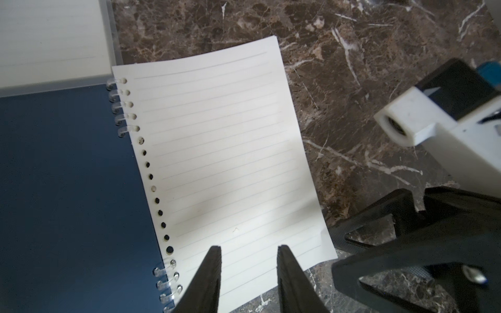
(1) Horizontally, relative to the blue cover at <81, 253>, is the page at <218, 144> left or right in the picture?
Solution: Right
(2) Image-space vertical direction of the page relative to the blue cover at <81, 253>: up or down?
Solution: Up
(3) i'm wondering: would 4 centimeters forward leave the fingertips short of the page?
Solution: Yes
